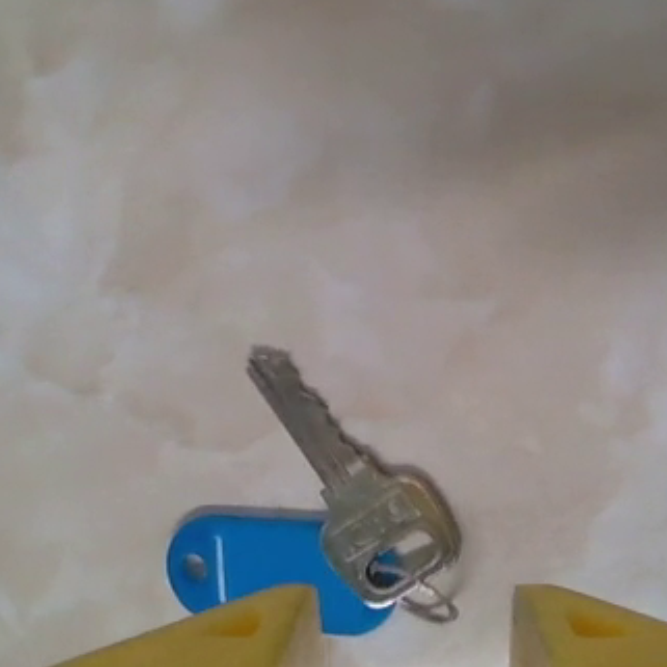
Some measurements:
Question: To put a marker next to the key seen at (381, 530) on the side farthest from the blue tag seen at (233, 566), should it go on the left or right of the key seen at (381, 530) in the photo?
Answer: right

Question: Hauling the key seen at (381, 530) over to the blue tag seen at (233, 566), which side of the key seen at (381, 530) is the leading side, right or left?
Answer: left

